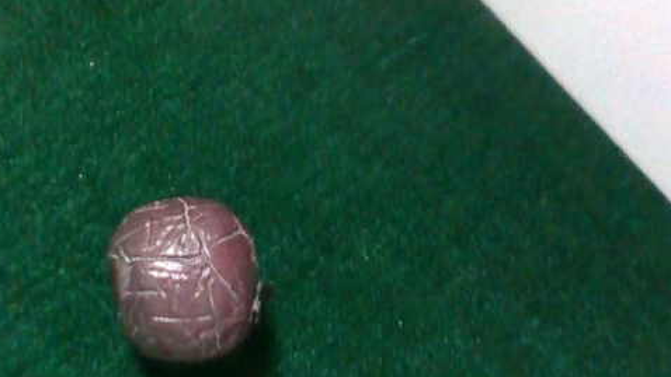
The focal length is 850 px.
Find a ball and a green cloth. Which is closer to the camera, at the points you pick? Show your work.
Ball: pixel (183, 280), depth ≈ 28.0 cm
Green cloth: pixel (476, 362), depth ≈ 35.6 cm
Comparison: 28.0 < 35.6
Answer: ball
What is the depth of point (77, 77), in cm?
35.2
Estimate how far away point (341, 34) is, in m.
0.379
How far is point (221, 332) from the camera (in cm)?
29.1
